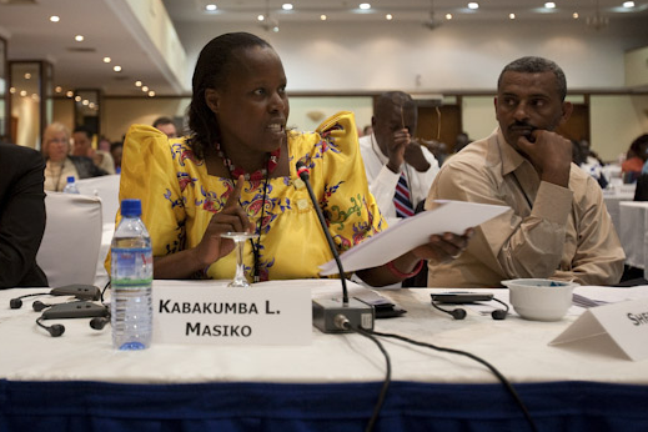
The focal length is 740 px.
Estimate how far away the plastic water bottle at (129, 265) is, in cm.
109.3
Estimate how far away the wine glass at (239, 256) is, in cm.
141.5
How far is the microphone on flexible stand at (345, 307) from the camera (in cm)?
113.6
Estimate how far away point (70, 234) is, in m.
2.24
